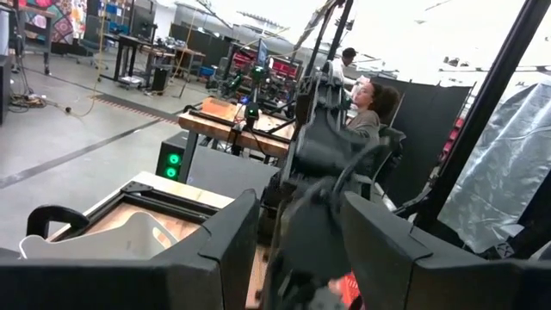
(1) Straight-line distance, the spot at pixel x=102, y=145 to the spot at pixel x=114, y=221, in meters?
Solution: 2.837m
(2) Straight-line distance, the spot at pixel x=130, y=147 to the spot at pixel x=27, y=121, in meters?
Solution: 1.045m
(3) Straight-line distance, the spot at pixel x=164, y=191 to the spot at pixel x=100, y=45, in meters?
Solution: 5.786m
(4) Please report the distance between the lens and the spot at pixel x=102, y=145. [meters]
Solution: 2.973m
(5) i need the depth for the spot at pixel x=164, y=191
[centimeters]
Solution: 75.4cm
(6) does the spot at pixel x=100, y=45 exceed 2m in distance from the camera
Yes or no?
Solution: Yes
